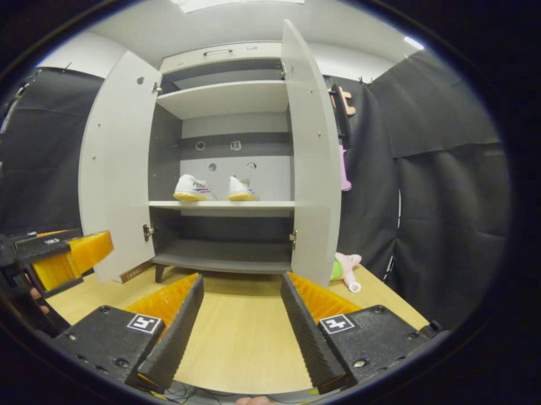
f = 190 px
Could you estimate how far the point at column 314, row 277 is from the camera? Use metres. 0.278 m
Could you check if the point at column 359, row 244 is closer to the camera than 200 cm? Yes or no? Yes
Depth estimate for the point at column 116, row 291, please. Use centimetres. 36.1 cm
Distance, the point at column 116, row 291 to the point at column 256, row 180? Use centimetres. 74.0 cm
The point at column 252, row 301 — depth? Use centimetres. 47.2 cm
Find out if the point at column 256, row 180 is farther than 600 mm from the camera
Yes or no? Yes
